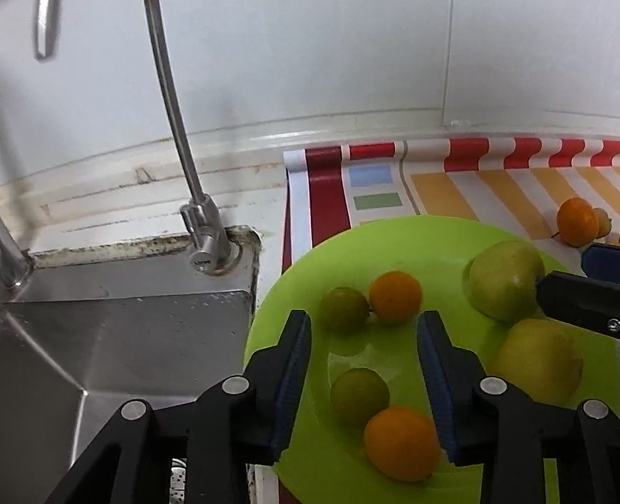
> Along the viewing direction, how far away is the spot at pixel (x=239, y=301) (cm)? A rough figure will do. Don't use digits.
Twenty-seven centimetres
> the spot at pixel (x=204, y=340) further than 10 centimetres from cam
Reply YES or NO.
YES
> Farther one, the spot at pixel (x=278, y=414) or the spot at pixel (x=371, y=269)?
The spot at pixel (x=371, y=269)
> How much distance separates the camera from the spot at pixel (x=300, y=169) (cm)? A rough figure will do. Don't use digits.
Thirty-three centimetres
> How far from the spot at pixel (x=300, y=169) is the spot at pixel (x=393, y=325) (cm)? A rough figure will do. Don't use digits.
Eighteen centimetres
